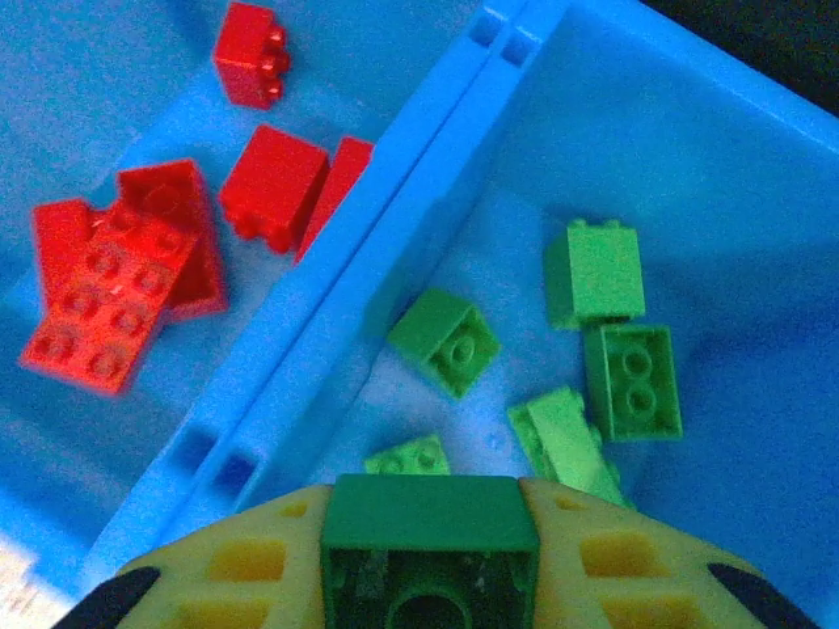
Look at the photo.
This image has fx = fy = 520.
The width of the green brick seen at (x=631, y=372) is 35mm.
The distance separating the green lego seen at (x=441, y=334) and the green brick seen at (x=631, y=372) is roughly 87mm.
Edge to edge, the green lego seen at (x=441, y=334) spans 41mm.
